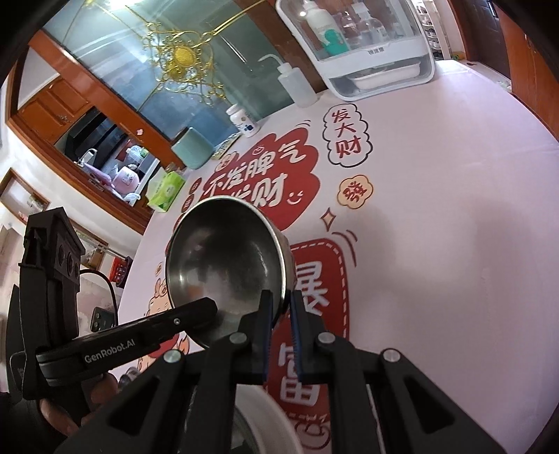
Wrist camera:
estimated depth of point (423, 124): 0.243 metres
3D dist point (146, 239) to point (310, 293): 0.651 metres
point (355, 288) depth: 0.203 metres
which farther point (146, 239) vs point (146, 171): point (146, 171)
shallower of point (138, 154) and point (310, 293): point (310, 293)
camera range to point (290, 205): 0.315 metres
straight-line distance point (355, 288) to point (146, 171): 1.836 metres
